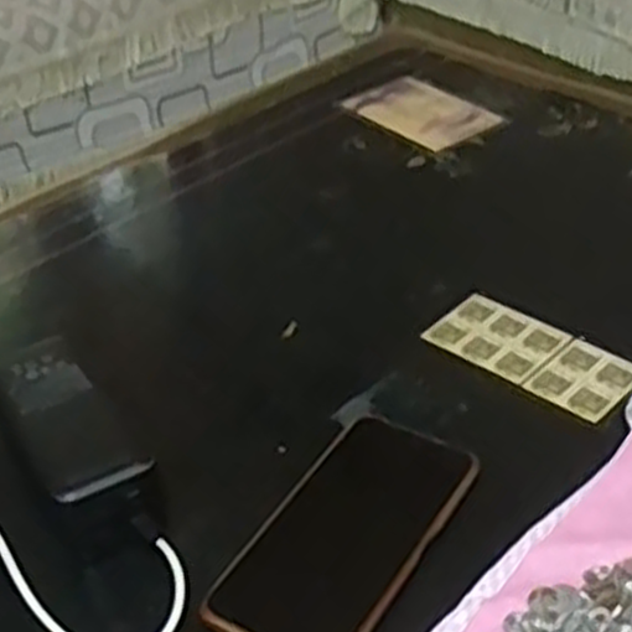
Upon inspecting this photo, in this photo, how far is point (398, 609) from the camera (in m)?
0.46

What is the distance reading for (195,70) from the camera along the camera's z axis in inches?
59.17

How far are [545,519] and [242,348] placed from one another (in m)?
0.21

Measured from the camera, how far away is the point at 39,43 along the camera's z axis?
1.30 metres

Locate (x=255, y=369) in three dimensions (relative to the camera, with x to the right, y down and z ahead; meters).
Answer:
(-0.037, 0.033, 0.598)

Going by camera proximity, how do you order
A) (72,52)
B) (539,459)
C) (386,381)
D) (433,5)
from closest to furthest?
(539,459)
(386,381)
(72,52)
(433,5)

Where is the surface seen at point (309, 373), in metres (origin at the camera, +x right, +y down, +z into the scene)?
(-0.004, 0.036, 0.602)

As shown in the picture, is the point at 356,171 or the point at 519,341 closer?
the point at 519,341

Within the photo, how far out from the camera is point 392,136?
84.8cm

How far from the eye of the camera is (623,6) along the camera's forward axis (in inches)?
52.23

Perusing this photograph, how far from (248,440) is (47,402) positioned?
114 millimetres

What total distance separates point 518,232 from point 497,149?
0.423 ft

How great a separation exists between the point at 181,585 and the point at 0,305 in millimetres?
296

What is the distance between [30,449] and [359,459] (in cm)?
17.6

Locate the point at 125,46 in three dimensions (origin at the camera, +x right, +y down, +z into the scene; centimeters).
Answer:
(-26.6, -37.5, 139.3)

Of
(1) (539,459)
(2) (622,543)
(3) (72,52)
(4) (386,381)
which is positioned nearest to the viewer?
(2) (622,543)

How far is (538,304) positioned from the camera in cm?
66.8

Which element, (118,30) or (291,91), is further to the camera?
(118,30)

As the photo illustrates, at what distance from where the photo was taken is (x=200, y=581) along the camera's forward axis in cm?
47.5

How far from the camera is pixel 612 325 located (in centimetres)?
64.1

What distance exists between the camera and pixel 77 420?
1.712ft

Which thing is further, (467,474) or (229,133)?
(229,133)

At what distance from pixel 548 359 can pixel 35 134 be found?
0.94m
